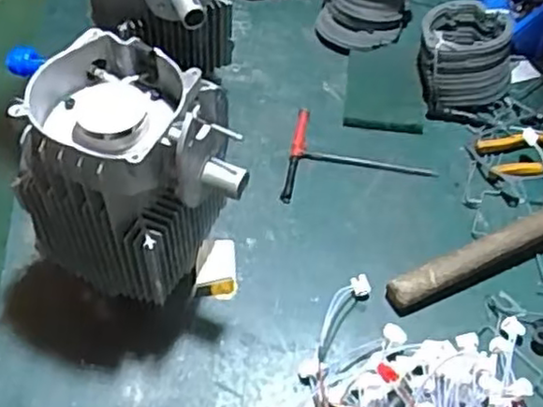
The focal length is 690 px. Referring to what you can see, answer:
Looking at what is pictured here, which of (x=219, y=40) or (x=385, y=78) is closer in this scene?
(x=219, y=40)

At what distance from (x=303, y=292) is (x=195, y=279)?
100 millimetres

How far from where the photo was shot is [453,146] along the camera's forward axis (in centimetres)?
74.7

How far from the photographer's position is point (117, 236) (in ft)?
1.69

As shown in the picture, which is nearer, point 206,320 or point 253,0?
point 206,320

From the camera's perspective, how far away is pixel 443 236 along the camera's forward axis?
2.197 ft

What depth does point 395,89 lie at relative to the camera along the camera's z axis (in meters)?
0.80

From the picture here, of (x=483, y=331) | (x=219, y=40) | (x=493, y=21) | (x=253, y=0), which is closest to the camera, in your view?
(x=483, y=331)

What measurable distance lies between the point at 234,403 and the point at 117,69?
0.28 meters

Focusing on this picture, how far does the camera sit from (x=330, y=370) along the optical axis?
0.57 m

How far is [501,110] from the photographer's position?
30.85 inches

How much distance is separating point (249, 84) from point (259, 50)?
69 mm

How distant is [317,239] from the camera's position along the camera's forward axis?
67.0 cm

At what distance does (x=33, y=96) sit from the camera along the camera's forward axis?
51.9 centimetres

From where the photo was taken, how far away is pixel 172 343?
59.8 centimetres

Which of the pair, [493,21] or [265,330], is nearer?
[265,330]

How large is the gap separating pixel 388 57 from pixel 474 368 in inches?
16.67

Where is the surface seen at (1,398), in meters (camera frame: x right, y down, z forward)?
(-0.214, 0.155, 0.560)

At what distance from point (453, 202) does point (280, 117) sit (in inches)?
8.47

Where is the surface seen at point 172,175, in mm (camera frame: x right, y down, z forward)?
(-73, -21, 513)

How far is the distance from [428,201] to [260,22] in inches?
13.71

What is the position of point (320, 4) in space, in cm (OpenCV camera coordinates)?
(6.6, -26.6, 91.8)

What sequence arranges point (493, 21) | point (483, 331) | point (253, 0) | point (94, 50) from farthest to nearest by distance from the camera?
point (253, 0) → point (493, 21) → point (483, 331) → point (94, 50)
